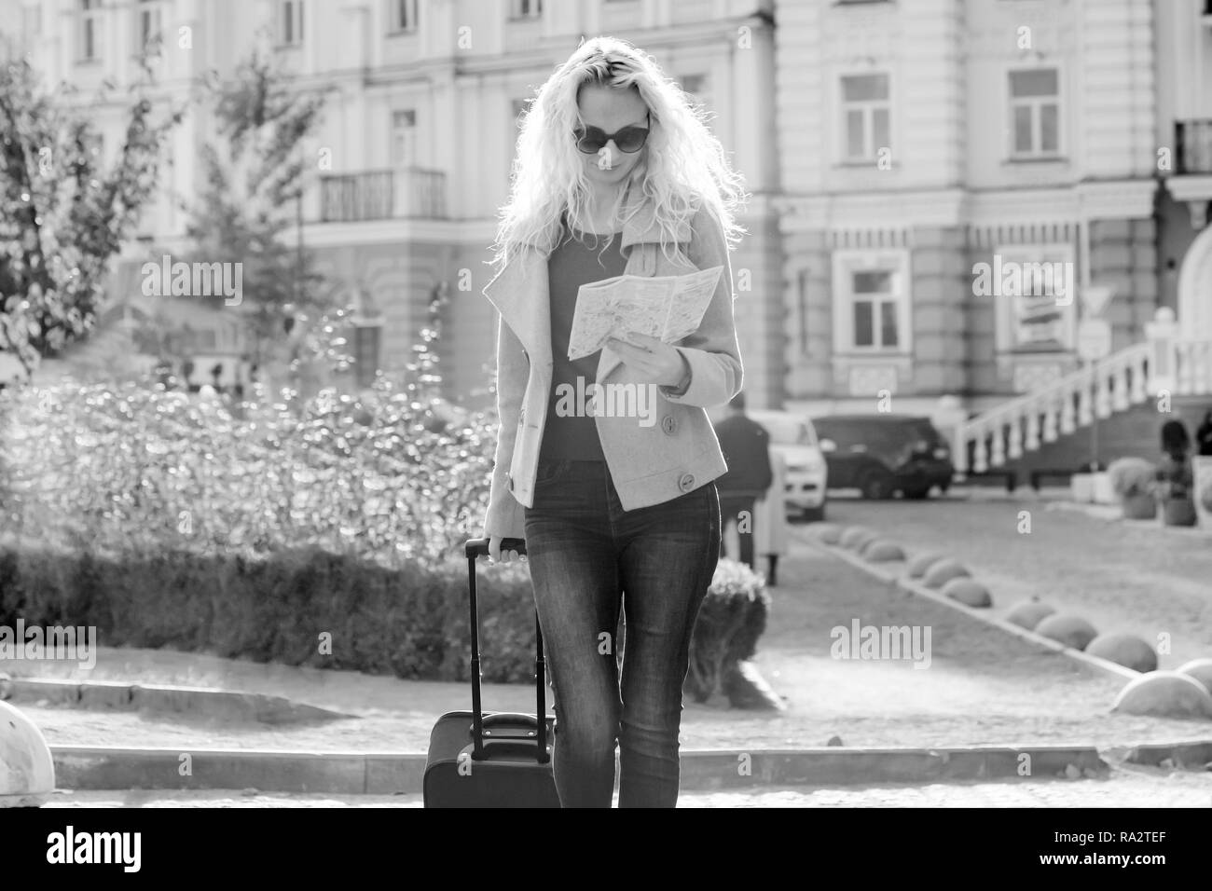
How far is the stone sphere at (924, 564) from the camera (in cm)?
1854.7
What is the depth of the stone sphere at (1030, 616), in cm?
1436.7
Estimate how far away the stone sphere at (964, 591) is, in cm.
1626.6
